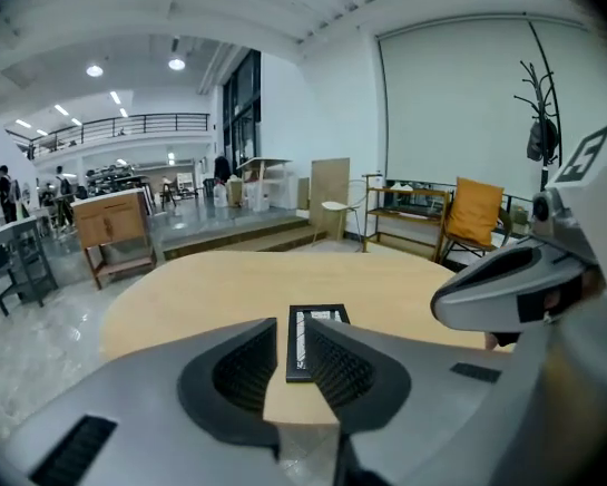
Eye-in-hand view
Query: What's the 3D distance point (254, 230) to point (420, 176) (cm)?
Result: 187 centimeters
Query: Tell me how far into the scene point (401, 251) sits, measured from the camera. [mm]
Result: 1494 millimeters
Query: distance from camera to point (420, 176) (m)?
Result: 1.46 meters
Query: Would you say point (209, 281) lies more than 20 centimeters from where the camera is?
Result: Yep
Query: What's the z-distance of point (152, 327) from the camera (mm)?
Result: 252 millimeters
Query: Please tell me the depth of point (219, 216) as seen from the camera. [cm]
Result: 219 centimeters
